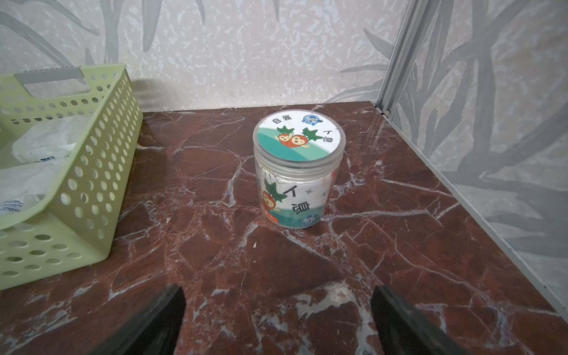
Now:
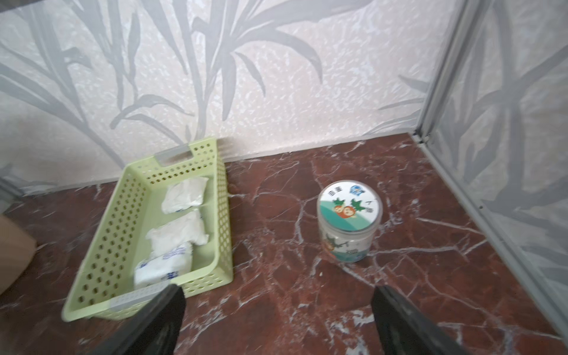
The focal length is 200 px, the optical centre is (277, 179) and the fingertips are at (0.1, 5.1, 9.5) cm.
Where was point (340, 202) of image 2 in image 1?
[287, 130]
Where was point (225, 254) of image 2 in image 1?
[95, 211]
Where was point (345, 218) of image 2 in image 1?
[294, 147]
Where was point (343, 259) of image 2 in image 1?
[289, 223]
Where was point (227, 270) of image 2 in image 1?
[91, 236]
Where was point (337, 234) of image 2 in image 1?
[280, 171]
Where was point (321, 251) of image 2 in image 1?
[259, 215]
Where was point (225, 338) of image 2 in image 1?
out of view
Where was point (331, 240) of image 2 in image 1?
[272, 187]
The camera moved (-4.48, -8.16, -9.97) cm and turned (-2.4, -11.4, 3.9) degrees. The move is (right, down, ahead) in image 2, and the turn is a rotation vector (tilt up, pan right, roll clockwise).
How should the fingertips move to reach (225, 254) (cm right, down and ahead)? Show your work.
Match in image 1: (95, 211)
Lens distortion: small
With the camera's turn undone = (95, 211) rotated by (2.4, 11.4, -3.9) degrees = (160, 208)
Parallax in x = 160 - 225 = -65 px
Pixels from centre = 160 - 277 = -117 px
Depth = (focal length × move right - pixels from centre × move ahead) / parallax = (200 × (-4.48) - (-117) × (-9.97)) / (-65) = (-896 - 1166.49) / (-65) = -2062.49 / (-65) = 31.7 cm
Right of the camera ≈ -8.3 cm
Down from the camera ≈ 11.2 cm
Offset = (right, down, depth) - fingertips = (-8.3, 11.2, 31.7) - (0.1, 5.1, 9.5) = (-8.4, 6.1, 22.2) cm
Between the fingers? no
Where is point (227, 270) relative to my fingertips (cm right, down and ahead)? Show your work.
Match in image 1: (91, 236)
Lens distortion: small
With the camera's turn undone = (91, 236) rotated by (2.4, 11.4, -3.9) degrees = (159, 229)
Parallax in x = 159 - 227 = -68 px
Pixels from centre = 159 - 277 = -118 px
Depth = (focal length × move right - pixels from centre × move ahead) / parallax = (200 × (-4.48) - (-118) × (-9.97)) / (-68) = (-896 - 1176.46) / (-68) = -2072.46 / (-68) = 30.5 cm
Right of the camera ≈ -7.8 cm
Down from the camera ≈ 13.1 cm
Offset = (right, down, depth) - fingertips = (-7.8, 13.1, 30.5) - (0.1, 5.1, 9.5) = (-7.9, 8.0, 21.0) cm
Between the fingers? no
